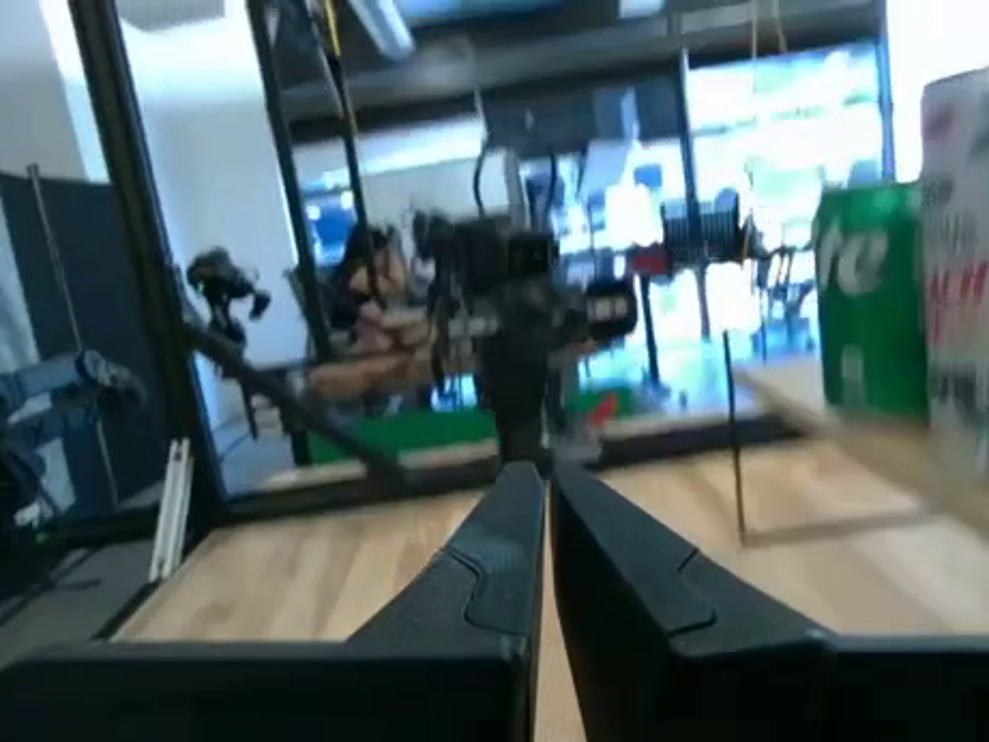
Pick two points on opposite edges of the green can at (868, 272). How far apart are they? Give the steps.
True size ≈ 10.8 cm
Opposite edges: (865, 188), (874, 413)
Size in the image = sqrt((874 - 865)^2 + (413 - 188)^2) = 225 px
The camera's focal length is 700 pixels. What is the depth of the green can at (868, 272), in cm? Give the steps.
Depth = focal length * true size / size in the image = 700 * 10.8 / 225 = 33.6 cm
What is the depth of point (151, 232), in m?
0.706
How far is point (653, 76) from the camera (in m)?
4.435
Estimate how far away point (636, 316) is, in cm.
63.4
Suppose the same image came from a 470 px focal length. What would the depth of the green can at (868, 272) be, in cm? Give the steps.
Depth = focal length * true size / size in the image = 470 * 10.8 / 225 = 22.6 cm
